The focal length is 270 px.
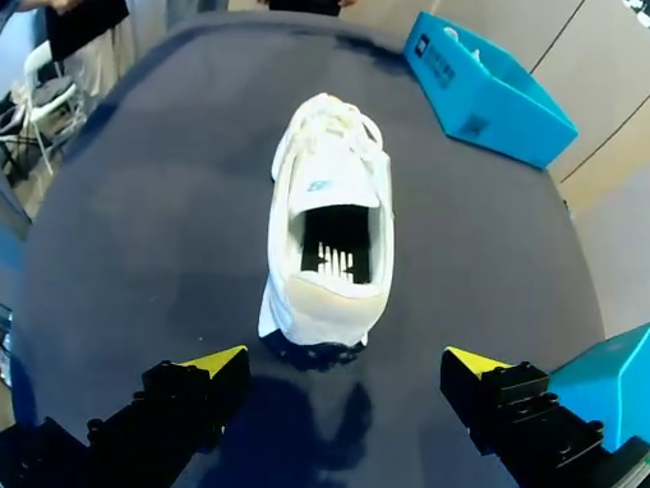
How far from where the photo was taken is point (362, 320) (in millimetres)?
134

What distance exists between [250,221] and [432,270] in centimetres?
20.0

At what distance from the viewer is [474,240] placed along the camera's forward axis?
1.017ft

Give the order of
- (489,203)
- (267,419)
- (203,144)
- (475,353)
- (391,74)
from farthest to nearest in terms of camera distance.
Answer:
(391,74), (489,203), (203,144), (475,353), (267,419)

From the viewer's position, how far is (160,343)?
0.196 meters

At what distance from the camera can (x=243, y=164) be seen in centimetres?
29.6

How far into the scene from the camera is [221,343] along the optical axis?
20.8 cm

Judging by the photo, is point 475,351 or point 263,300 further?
point 475,351

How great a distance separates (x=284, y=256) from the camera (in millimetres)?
161

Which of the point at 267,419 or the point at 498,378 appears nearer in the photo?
the point at 498,378

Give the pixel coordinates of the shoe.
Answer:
[331,228]

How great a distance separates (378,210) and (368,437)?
0.193m

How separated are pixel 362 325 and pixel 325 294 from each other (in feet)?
0.091

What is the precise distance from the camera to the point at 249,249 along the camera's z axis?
0.251 metres

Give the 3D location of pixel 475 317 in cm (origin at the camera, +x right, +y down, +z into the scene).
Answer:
(16.9, 8.2, 26.1)

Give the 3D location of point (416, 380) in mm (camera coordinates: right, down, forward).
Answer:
(85, 129, 220)

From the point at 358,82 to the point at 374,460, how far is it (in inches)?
21.67

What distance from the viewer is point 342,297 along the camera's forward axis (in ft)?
0.416
